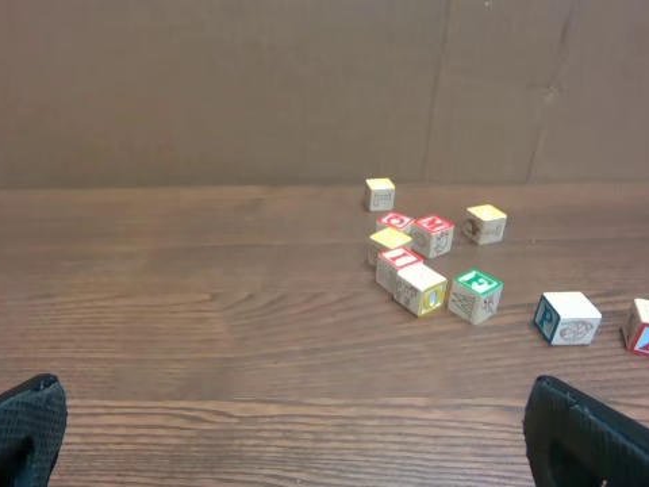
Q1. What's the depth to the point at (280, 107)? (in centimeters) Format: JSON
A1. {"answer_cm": 57.6}

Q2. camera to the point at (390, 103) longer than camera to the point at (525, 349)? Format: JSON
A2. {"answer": true}

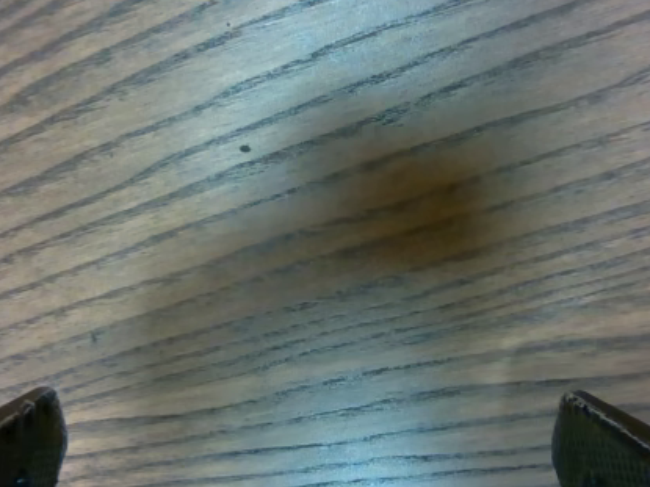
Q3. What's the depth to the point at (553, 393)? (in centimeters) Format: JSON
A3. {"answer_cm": 12.7}

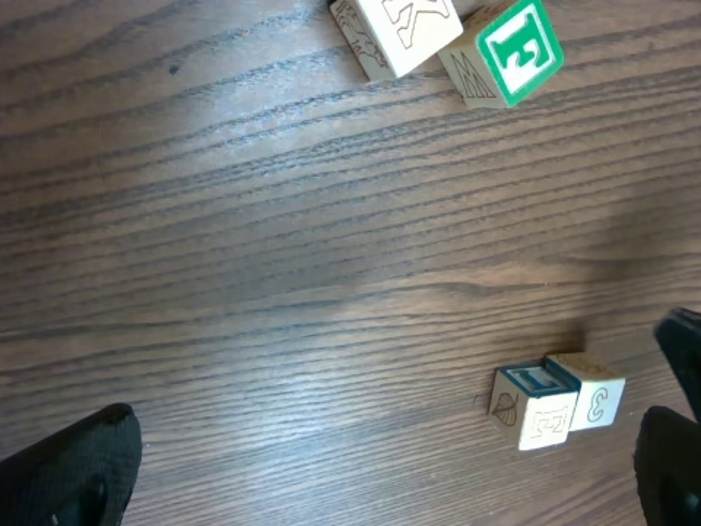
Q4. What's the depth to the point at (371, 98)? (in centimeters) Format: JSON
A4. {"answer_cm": 18.7}

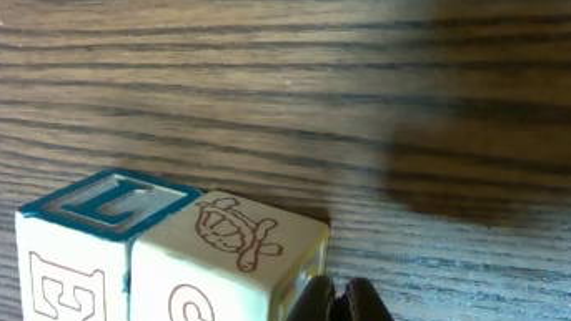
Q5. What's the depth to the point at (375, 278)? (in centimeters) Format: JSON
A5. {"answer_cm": 12.2}

